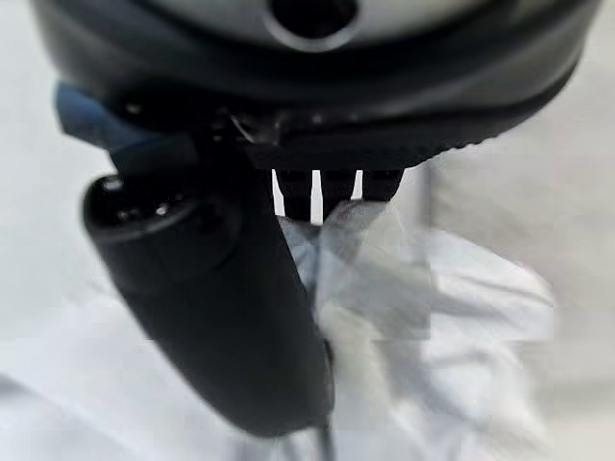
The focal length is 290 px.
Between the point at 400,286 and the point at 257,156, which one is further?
the point at 400,286

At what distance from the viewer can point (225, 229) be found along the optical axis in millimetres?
60

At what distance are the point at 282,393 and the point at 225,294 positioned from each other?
0.04 metres

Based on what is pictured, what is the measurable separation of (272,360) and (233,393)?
0.053ft

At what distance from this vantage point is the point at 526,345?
193 millimetres

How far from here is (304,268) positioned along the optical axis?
0.10 metres

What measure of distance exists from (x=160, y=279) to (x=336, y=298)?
0.202 ft

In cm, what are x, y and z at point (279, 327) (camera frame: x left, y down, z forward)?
(0.7, 2.3, 7.7)

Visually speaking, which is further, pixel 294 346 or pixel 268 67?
pixel 294 346

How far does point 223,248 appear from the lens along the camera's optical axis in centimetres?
6.2

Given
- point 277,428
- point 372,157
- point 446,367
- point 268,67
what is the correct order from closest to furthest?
point 268,67
point 372,157
point 277,428
point 446,367

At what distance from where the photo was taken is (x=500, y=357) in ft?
0.49

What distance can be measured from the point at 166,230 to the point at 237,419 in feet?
0.22

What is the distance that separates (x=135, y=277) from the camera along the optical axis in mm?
60

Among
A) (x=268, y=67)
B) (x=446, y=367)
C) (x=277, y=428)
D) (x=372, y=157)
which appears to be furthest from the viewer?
(x=446, y=367)

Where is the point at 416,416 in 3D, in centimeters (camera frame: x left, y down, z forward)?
(-5.0, 8.1, 13.3)

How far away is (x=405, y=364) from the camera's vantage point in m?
0.13

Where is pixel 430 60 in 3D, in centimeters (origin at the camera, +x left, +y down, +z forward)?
(-2.1, -3.0, 4.9)

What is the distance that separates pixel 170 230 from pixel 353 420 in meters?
0.11

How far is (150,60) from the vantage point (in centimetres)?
4.8

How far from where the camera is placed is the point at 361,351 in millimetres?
112

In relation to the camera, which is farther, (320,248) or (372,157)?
(320,248)
